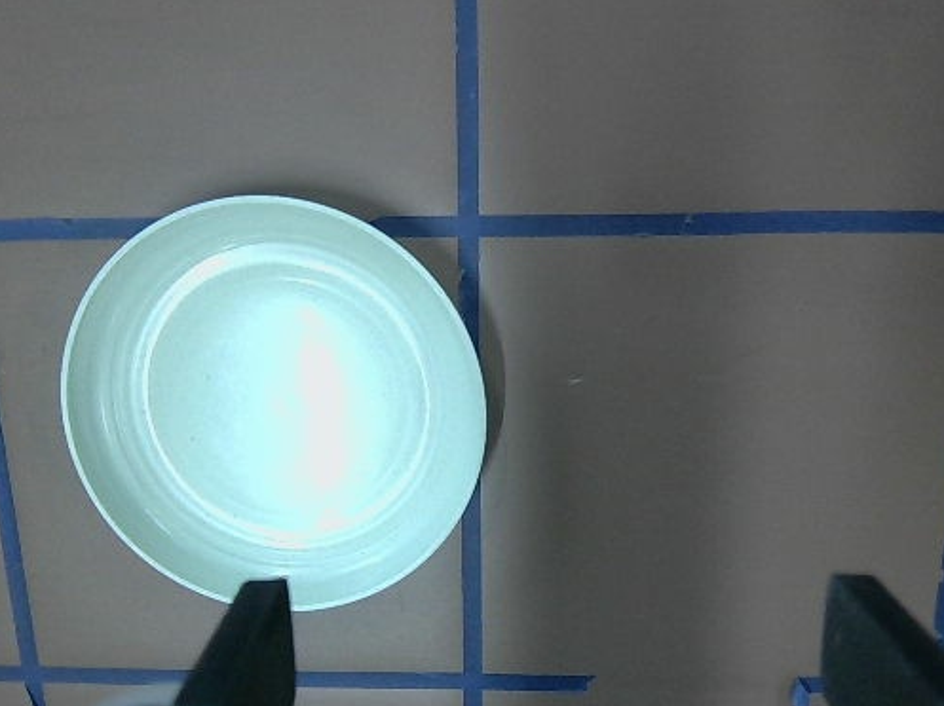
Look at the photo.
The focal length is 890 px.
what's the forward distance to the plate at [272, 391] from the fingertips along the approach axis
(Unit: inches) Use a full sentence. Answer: The approach-axis offset between the TCP and the plate at [272, 391] is 10.4 inches.
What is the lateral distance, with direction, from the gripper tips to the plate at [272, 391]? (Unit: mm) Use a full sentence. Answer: The left/right displacement of the plate at [272, 391] relative to the tool tip is 122 millimeters left.
